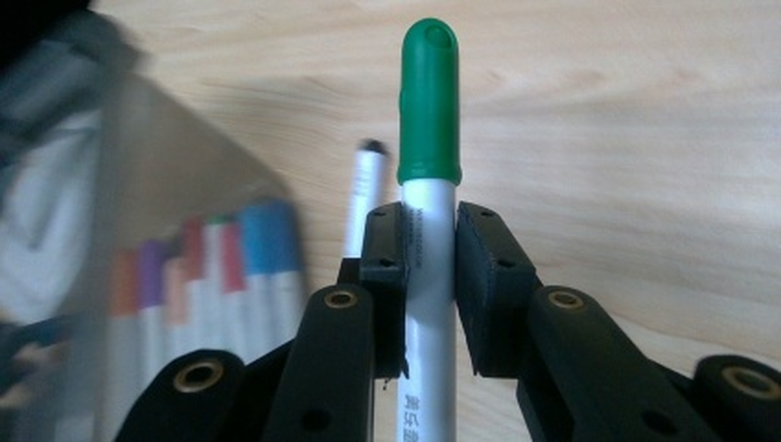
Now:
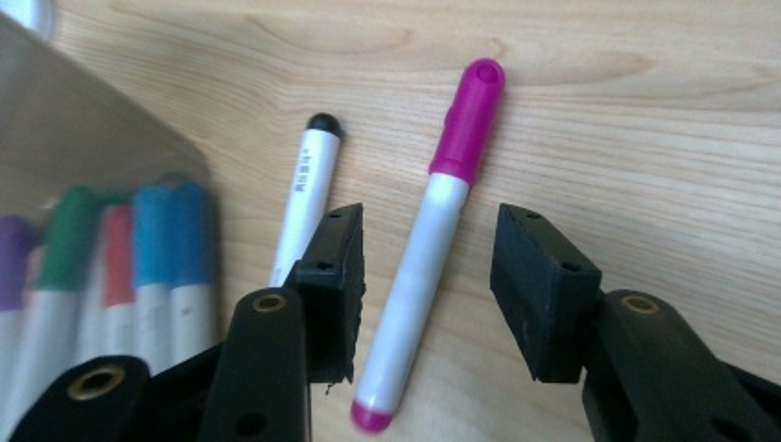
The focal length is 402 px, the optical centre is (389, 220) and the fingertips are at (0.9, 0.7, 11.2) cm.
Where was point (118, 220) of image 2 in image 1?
[227, 232]
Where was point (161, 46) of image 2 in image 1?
[242, 107]
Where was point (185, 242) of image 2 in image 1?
[279, 242]
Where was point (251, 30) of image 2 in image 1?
[309, 87]
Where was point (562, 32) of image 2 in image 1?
[539, 60]
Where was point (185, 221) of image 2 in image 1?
[275, 228]
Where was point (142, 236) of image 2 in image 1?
[246, 241]
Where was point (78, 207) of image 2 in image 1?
[198, 224]
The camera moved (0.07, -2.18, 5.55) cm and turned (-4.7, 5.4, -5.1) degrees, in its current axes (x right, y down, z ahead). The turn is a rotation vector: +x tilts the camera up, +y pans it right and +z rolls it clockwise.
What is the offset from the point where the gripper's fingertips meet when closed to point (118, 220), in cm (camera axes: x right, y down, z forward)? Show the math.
Match in image 1: (227, 232)
Lens distortion: small
Without the rotation = (227, 232) rotated by (4.7, -5.4, 5.1) degrees = (182, 182)
Parallax in x = 182 - 118 = 64 px
Pixels from centre = 182 - 389 = -207 px
Depth = (focal length * move right - pixels from centre * move ahead) / parallax = (402 * 0.07 - (-207) * 5.55) / 64 = (28.14 - (-1148.85)) / 64 = 1176.99 / 64 = 18.4 cm
Right of the camera = (x - centre x) * depth / focal length = (118 - 389) * 18.4 / 402 = -12.4 cm
Down from the camera = (y - centre y) * depth / focal length = (220 - 220) * 18.4 / 402 = 0.0 cm
From the fingertips = (right, down, depth) - fingertips = (-12.4, 0.0, 18.4) - (0.9, 0.7, 11.2) = (-13.3, -0.7, 7.2) cm
If I closed now, would that point be between the fingertips? no
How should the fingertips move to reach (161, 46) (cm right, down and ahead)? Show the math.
Match in image 1: (242, 107)
Lens distortion: small
Without the rotation = (242, 107) rotated by (4.7, -5.4, 5.1) degrees = (205, 50)
Parallax in x = 205 - 161 = 44 px
Pixels from centre = 205 - 389 = -184 px
Depth = (focal length * move right - pixels from centre * move ahead) / parallax = (402 * 0.07 - (-184) * 5.55) / 44 = (28.14 - (-1021.2)) / 44 = 1049.34 / 44 = 23.8 cm
Right of the camera: about -13.7 cm
Down from the camera: about -10.4 cm
From the fingertips = (right, down, depth) - fingertips = (-13.7, -10.4, 23.8) - (0.9, 0.7, 11.2) = (-14.6, -11.1, 12.6) cm
If I closed now, would that point be between the fingertips? no
